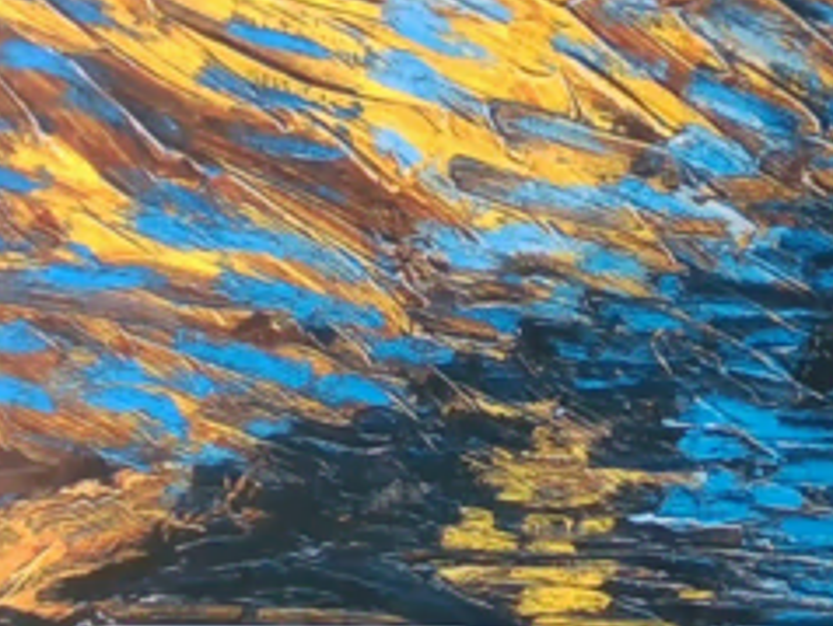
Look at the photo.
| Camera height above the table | 42.4 cm |
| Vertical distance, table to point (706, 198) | 0.0 cm |
